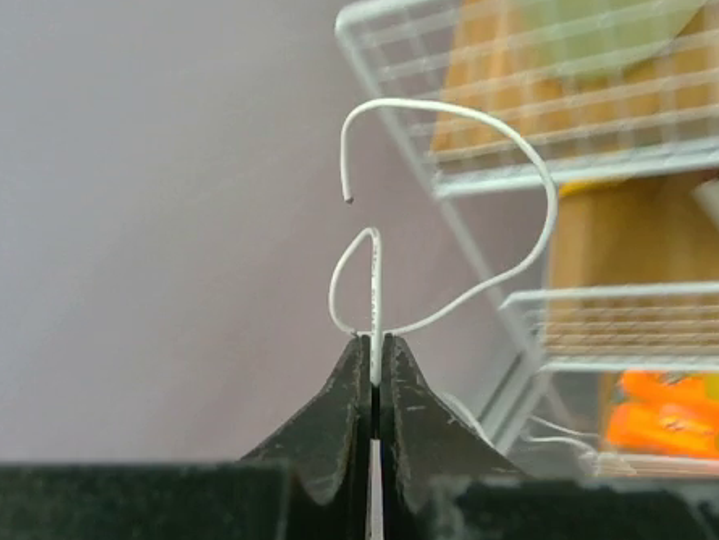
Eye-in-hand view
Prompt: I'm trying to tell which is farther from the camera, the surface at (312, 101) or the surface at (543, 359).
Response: The surface at (312, 101).

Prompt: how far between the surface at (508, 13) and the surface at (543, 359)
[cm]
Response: 21.6 cm.

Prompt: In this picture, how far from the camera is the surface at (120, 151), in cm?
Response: 33.0 cm.

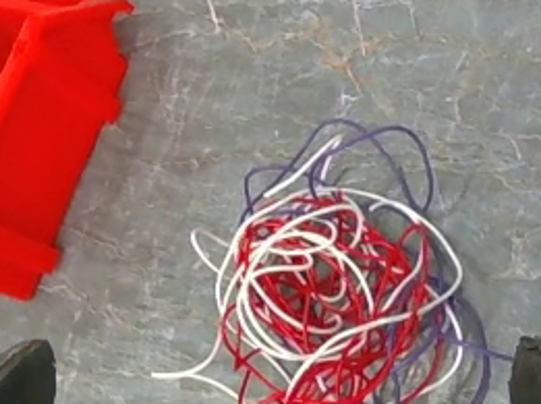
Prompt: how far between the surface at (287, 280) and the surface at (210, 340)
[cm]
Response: 6.1 cm.

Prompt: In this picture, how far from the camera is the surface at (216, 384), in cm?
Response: 35.5 cm.

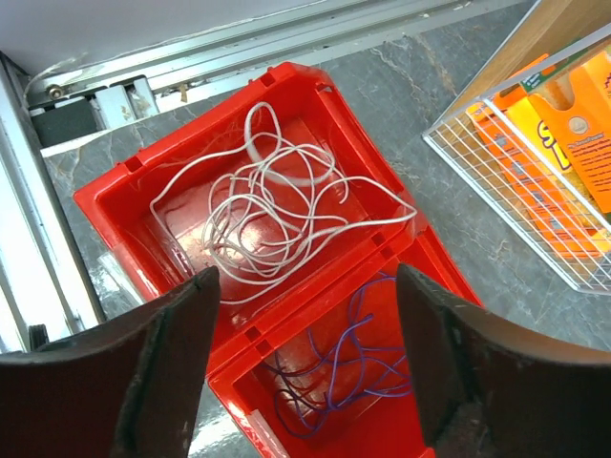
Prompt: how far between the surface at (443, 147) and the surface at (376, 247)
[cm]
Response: 14.4 cm.

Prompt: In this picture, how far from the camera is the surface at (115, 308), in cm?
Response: 26.1 cm.

